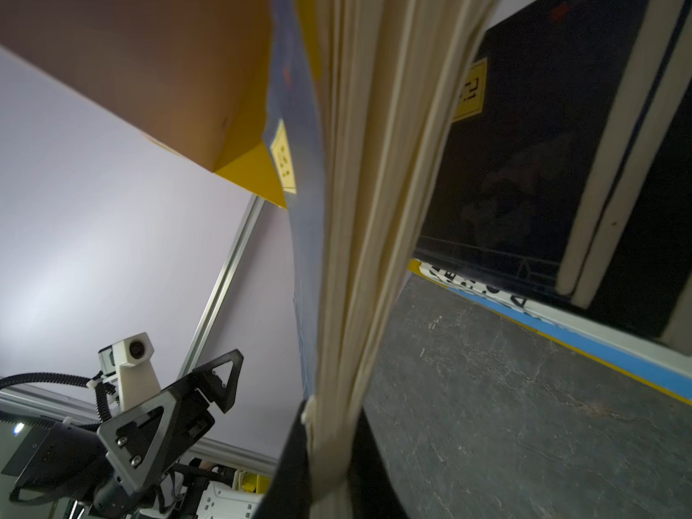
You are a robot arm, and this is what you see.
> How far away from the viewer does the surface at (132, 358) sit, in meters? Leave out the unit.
0.319
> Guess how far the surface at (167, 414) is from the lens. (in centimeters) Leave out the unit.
25.7
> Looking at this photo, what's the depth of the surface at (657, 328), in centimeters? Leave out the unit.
10.4
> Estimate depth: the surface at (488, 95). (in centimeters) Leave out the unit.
17.1
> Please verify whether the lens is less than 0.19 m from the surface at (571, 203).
Yes.
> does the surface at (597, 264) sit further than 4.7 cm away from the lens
Yes.
